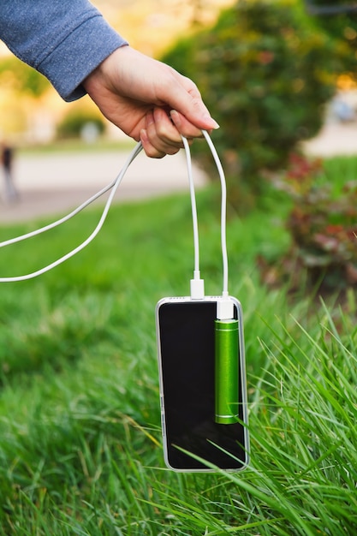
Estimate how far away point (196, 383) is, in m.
1.284
